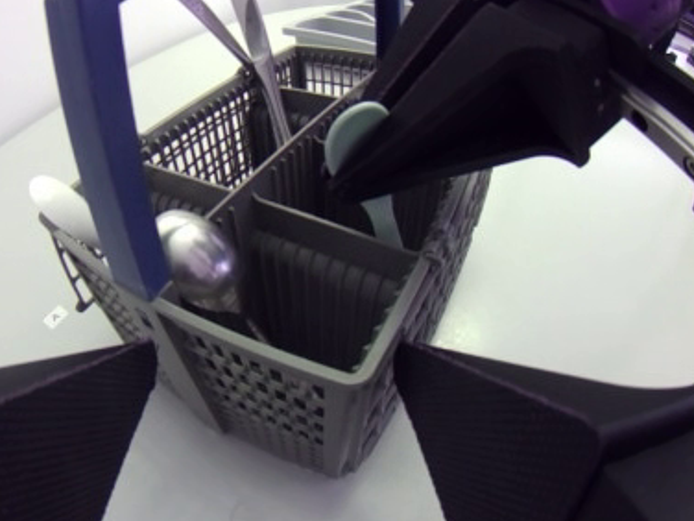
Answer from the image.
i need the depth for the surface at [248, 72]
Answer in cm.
23.5 cm.
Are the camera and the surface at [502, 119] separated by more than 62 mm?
Yes.
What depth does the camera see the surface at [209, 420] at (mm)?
185 mm.
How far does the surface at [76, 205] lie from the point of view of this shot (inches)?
5.4 in.
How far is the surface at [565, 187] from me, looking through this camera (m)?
0.368 m.
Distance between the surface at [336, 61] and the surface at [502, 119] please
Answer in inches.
7.5 in.
